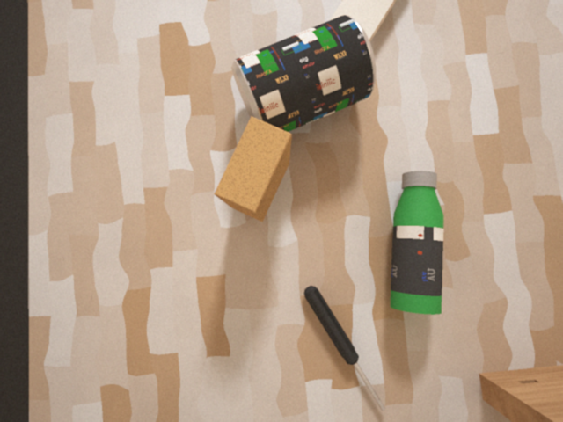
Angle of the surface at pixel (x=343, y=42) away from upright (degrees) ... 90°
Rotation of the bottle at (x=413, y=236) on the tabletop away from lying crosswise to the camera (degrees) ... 86°
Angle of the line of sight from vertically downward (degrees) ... 6°
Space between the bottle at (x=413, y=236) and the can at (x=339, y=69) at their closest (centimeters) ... 7.6cm
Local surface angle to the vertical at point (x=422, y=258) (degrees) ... 81°
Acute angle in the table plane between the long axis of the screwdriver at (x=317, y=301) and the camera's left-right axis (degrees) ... 58°
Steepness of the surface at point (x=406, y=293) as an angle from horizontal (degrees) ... 41°
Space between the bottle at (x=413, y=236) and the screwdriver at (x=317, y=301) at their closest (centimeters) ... 4.7cm
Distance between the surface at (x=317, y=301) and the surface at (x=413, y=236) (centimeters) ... 10.3cm
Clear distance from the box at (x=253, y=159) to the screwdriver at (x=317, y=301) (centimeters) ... 7.5cm
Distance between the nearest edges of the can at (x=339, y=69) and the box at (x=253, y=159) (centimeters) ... 0.4cm
